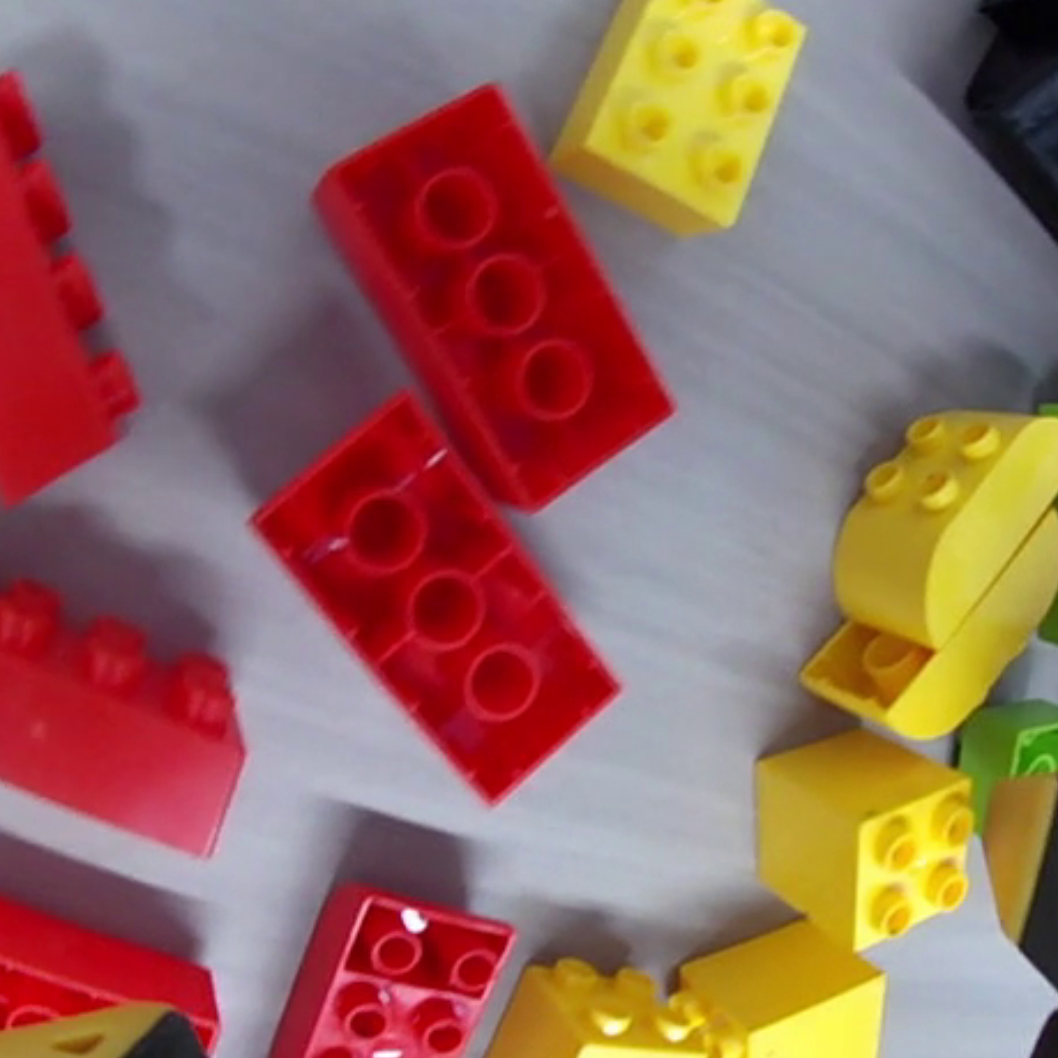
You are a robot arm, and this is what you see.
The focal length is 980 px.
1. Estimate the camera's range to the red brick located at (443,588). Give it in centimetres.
15.7 cm
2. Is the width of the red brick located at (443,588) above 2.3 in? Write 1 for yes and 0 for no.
0
